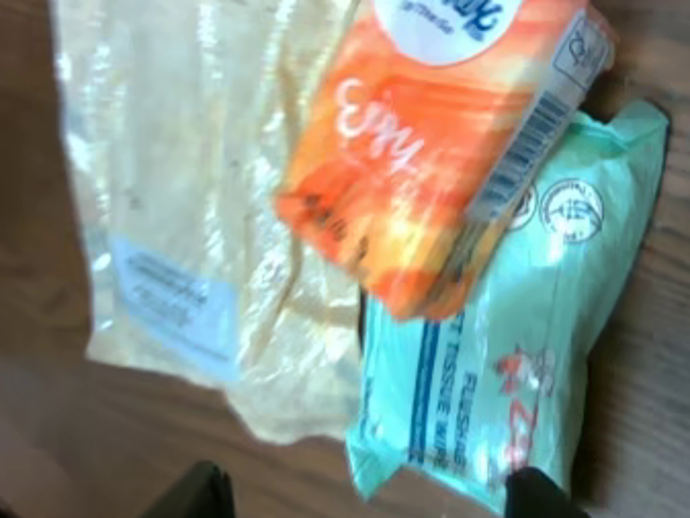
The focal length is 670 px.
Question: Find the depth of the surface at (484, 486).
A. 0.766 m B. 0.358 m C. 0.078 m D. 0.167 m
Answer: D.

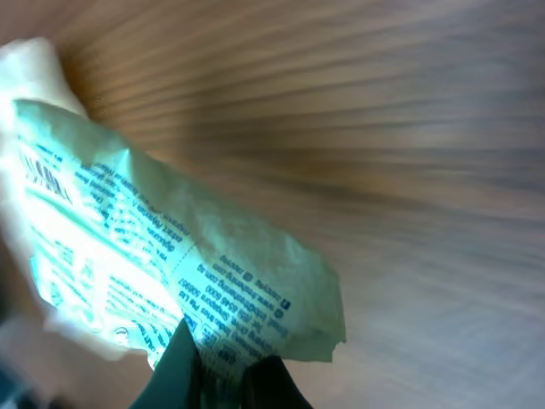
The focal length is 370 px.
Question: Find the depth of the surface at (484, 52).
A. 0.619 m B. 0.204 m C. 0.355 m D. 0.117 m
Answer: D.

